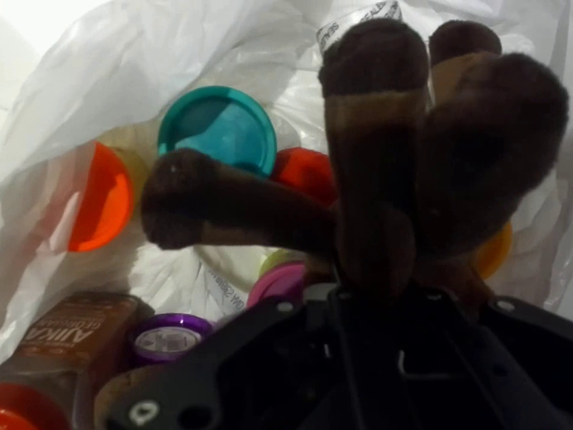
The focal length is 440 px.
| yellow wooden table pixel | Can't see any yellow wooden table |
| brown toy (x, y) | (373, 172) |
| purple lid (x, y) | (167, 338) |
